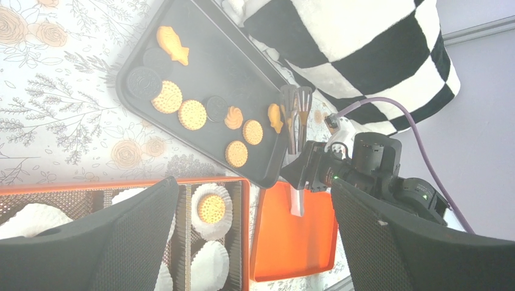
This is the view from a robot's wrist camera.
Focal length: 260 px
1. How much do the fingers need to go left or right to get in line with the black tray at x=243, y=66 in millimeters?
left: 29 mm
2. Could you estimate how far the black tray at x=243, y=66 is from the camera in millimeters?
about 509 mm
